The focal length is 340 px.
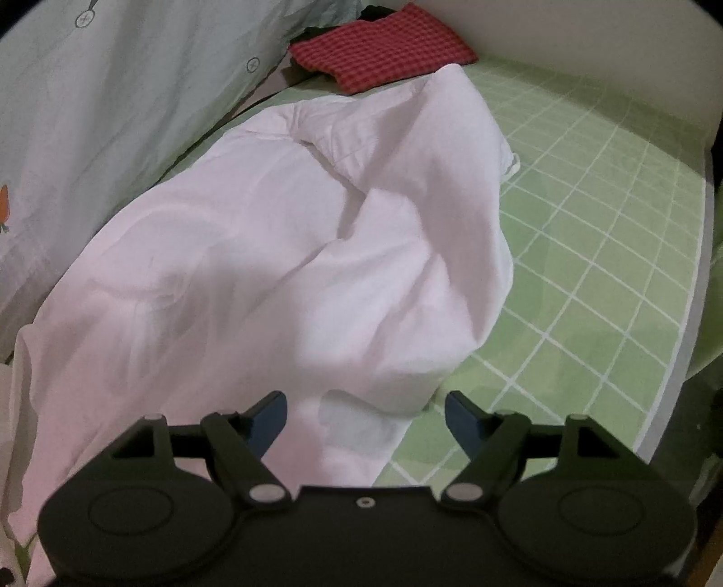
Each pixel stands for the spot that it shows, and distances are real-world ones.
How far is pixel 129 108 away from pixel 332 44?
33.6 cm

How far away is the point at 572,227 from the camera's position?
218mm

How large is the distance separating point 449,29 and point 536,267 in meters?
0.536

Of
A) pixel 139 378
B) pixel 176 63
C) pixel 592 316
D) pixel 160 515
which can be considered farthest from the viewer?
pixel 176 63

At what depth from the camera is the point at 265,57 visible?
421mm

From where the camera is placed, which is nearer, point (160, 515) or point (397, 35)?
point (160, 515)

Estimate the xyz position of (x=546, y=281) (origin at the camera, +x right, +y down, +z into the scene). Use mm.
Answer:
(116, -21, 198)

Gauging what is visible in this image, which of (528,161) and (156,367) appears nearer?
(156,367)

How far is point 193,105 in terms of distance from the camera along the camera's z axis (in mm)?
389

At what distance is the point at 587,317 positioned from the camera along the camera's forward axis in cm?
17.8

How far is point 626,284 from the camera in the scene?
7.16 inches

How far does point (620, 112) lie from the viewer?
1.007 ft

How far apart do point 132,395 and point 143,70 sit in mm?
414

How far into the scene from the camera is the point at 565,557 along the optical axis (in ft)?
0.111

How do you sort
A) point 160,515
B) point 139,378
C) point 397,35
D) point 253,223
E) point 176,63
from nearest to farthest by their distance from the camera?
point 160,515, point 139,378, point 253,223, point 176,63, point 397,35

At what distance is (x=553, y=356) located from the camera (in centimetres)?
17.0

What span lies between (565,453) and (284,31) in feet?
2.194

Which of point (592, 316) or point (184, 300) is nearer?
point (592, 316)

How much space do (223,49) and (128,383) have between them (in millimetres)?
477

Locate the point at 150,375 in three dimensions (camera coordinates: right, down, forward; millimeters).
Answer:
(-167, 47, 215)

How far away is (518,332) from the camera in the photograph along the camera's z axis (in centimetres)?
18.4

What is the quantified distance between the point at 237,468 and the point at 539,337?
0.570 ft

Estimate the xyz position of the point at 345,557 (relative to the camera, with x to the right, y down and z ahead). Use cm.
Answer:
(-0.4, 3.6, 4.0)
